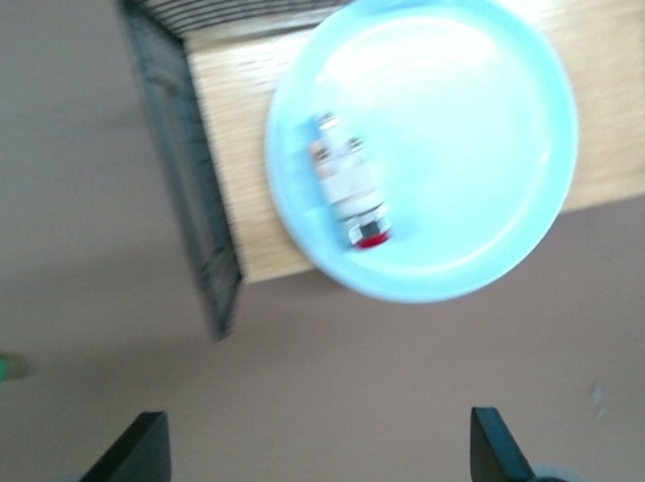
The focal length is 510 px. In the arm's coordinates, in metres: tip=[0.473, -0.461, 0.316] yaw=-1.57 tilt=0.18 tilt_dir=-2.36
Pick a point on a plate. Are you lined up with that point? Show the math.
Plate: pixel (454, 94)
Where the gripper would land: (306, 272)
Offset right in the image ≈ 0.094 m
Offset up in the image ≈ 0.108 m
Image right, in the arm's axes = (cos(yaw), sin(yaw)) = (cos(-1.57), sin(-1.57)) = (0.001, -1.000)
Image up, in the arm's axes = (-sin(yaw), cos(yaw)) = (1.000, 0.001)
Move = offset right × image right + offset up × image up = 0.094 × (0.001, -1.000) + 0.108 × (1.000, 0.001) = (0.108, -0.094) m
Goal = tip + move = (0.473, -0.461) + (0.108, -0.094) = (0.581, -0.555) m
Length of the move = √(0.108² + (-0.094)²) = 0.143 m
Lined up (within 0.02 m)? 0.143 ≥ 0.02, so no
